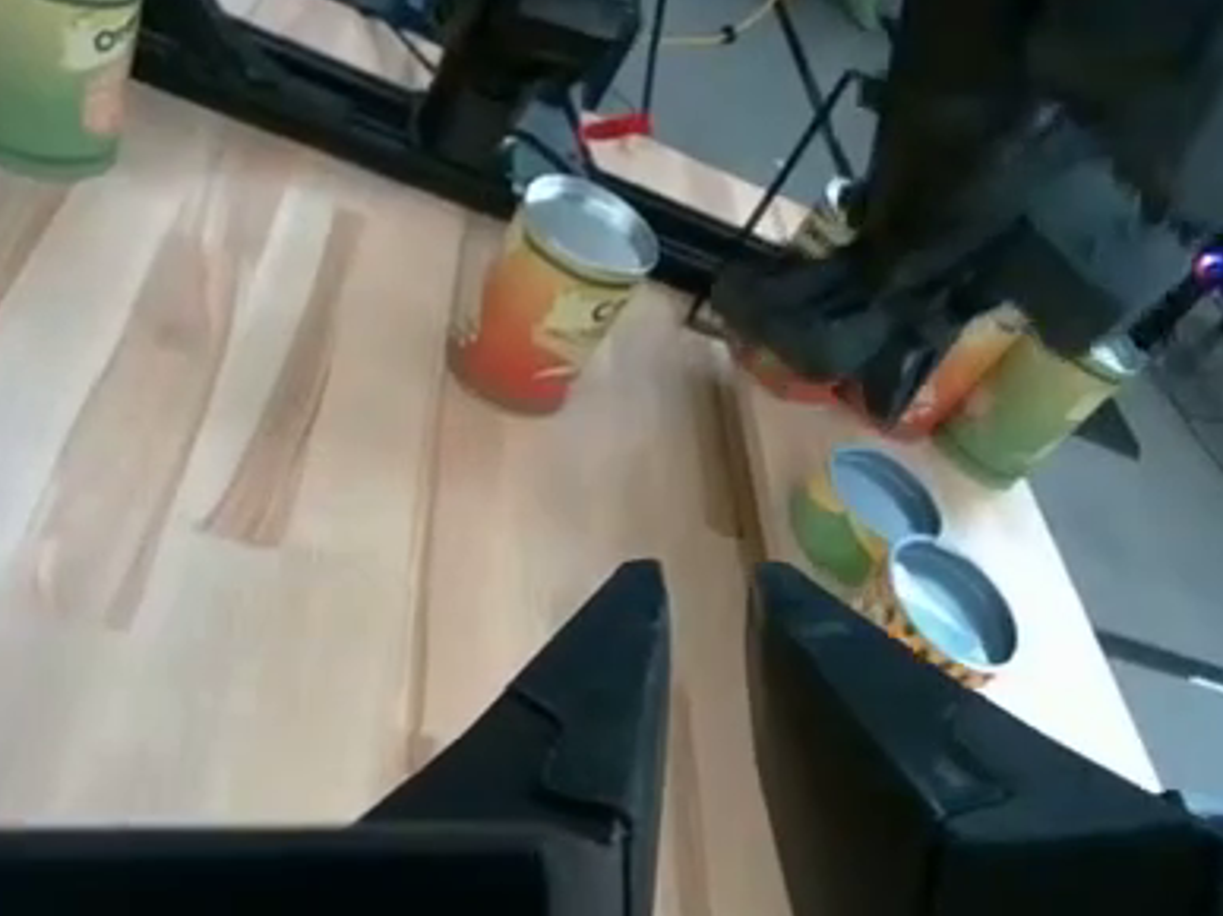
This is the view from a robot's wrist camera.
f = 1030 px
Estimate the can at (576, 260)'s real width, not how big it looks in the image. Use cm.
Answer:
~5.9 cm
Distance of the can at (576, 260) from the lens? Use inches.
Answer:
~17.7 in
